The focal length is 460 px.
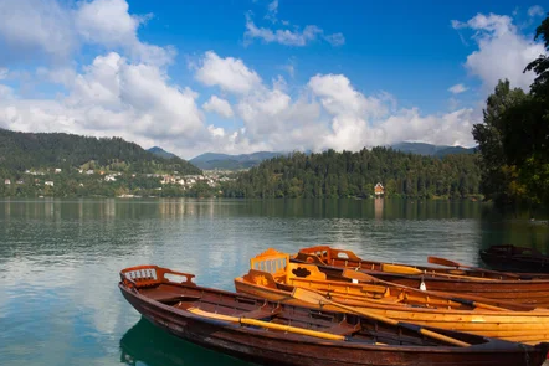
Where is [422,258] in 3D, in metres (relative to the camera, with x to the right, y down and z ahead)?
(10.18, 5.26, 32.73)

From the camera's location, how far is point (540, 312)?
10559mm

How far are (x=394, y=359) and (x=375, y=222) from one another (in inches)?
2337

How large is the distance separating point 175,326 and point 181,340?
1751 millimetres

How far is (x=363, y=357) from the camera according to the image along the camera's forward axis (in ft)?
30.4

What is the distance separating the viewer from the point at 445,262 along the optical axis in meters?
19.1

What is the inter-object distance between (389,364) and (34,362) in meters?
9.61

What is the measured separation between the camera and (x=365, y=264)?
20.3 meters

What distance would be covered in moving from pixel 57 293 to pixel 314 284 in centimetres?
1233

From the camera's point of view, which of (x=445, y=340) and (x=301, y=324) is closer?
(x=445, y=340)

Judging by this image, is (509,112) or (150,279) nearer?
(150,279)

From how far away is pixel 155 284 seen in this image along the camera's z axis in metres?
16.3

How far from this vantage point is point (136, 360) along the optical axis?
12858 millimetres

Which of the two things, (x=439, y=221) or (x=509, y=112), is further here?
(x=439, y=221)

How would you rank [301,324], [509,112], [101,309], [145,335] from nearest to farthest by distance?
[301,324], [145,335], [101,309], [509,112]

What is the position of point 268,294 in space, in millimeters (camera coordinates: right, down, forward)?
(-187, 3569, 14691)

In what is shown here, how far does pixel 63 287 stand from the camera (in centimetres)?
2173

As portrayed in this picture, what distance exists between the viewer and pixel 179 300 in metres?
14.9

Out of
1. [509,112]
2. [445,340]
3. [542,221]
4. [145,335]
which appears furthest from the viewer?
[542,221]

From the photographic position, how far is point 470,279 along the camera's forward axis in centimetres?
1561

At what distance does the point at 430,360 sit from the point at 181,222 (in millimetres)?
58842

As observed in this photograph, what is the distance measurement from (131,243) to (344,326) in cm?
3162

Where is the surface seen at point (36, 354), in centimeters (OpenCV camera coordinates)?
(-699, 504, 1297)
